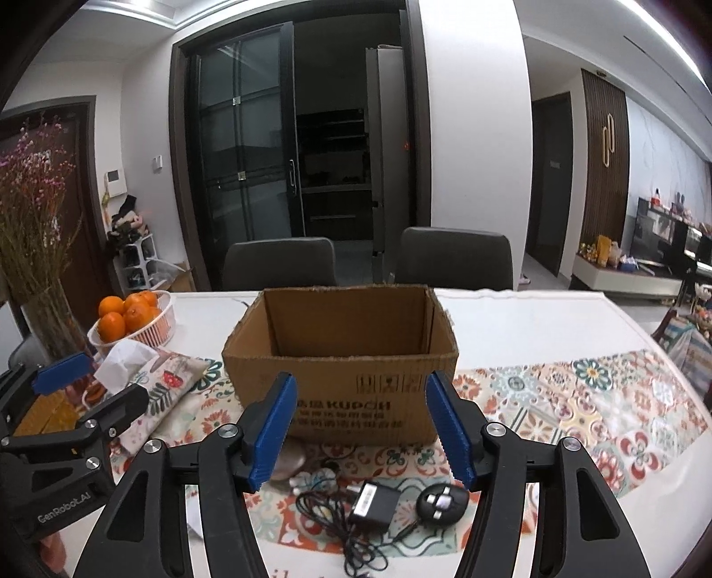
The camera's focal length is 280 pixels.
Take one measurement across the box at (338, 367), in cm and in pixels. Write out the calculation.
Physical span ≈ 20.1 cm
Opposite edges: (336, 444), (342, 287)
Span in the image = √((342 − 336)² + (444 − 287)²) = 157 px
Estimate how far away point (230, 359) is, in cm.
24.5
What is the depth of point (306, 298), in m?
0.369
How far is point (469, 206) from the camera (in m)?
1.321
